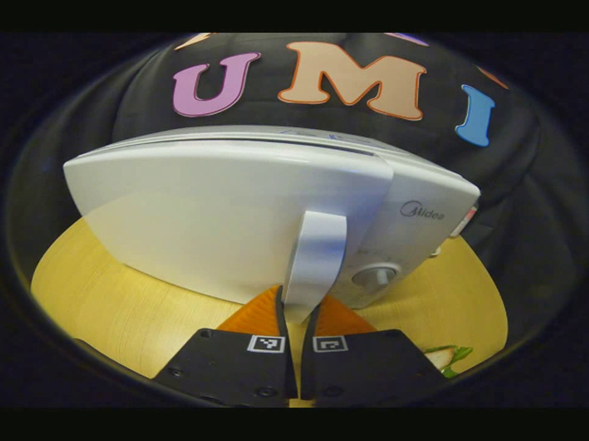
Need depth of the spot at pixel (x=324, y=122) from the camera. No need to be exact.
Measured from the camera, the spot at pixel (x=324, y=122) is 43 cm away.
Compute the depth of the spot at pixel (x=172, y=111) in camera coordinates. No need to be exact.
The distance between the camera and the spot at pixel (x=172, y=111) comes out to 45 cm.
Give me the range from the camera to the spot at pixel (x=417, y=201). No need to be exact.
The range from the camera to the spot at pixel (x=417, y=201) is 9 cm.
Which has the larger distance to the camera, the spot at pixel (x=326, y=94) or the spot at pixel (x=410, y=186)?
In terms of distance to the camera, between the spot at pixel (x=326, y=94) and the spot at pixel (x=410, y=186) the larger belongs to the spot at pixel (x=326, y=94).
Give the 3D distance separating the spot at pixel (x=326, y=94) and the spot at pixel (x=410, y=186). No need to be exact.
The real-world distance between the spot at pixel (x=326, y=94) and the spot at pixel (x=410, y=186) is approximately 44 cm.
